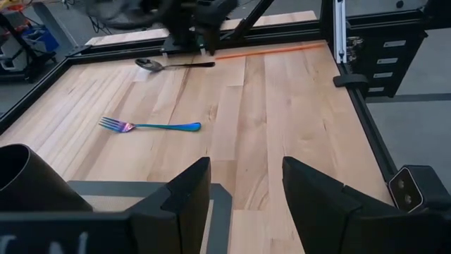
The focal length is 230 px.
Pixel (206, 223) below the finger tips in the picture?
Yes

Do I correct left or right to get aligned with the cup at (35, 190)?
Left

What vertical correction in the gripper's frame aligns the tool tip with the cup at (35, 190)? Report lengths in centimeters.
Down 8.7 cm

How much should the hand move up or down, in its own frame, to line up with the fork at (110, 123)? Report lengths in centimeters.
Down 9.0 cm

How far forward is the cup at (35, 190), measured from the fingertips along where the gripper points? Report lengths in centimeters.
10.4 cm

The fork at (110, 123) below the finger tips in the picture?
No

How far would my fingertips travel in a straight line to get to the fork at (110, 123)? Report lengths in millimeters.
423 mm

